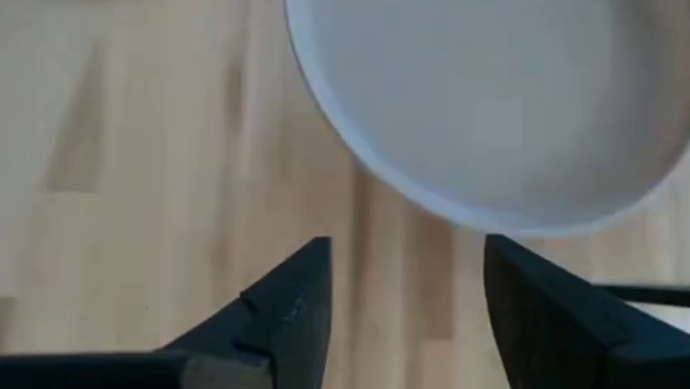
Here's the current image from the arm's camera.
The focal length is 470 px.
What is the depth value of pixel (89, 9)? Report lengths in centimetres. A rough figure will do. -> Its depth is about 35 centimetres.
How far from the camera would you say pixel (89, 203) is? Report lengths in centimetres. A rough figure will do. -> Roughly 33 centimetres from the viewpoint.
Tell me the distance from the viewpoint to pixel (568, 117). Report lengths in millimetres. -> Its depth is about 208 millimetres.
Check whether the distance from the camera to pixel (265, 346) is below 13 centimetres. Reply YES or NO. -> YES
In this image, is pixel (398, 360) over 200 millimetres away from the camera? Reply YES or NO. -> YES
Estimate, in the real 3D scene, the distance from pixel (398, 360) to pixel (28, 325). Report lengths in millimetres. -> Straight line: 253 millimetres.
